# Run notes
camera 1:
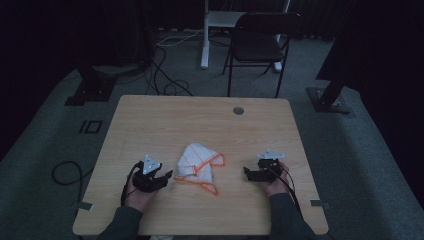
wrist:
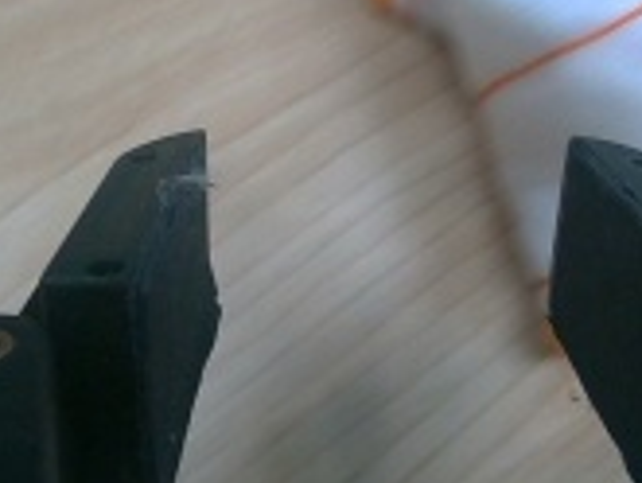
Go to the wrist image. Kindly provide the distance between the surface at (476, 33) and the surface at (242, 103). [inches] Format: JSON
{"answer_in": 1.8}
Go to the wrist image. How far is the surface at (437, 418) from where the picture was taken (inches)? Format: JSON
{"answer_in": 5.3}
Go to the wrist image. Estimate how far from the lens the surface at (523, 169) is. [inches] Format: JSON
{"answer_in": 5.7}
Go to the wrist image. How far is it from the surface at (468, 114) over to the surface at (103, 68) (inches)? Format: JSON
{"answer_in": 2.9}
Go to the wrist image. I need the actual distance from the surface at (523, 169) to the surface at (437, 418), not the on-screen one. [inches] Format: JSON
{"answer_in": 1.8}
